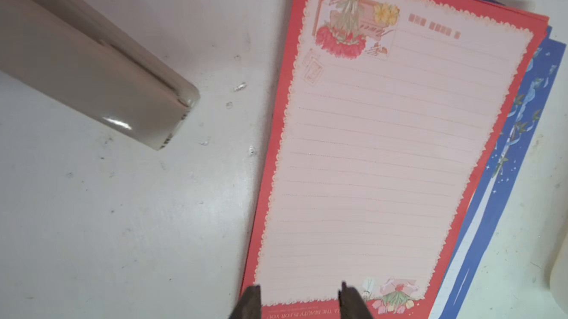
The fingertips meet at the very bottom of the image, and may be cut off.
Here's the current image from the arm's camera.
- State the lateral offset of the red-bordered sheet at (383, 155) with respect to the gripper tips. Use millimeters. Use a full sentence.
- The arm's lateral step to align the jaws with the red-bordered sheet at (383, 155) is 60 millimeters right.
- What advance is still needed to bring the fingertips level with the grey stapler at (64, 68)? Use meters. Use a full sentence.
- The fingertips would draw even with the grey stapler at (64, 68) after a forward move of 0.047 meters.
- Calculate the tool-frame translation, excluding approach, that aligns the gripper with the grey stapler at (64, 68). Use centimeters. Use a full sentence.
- To line the gripper up with the grey stapler at (64, 68) in its own frame, it should move 8.9 centimeters left and 6.2 centimeters up.
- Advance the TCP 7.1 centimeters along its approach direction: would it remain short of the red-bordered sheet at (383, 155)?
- Yes.
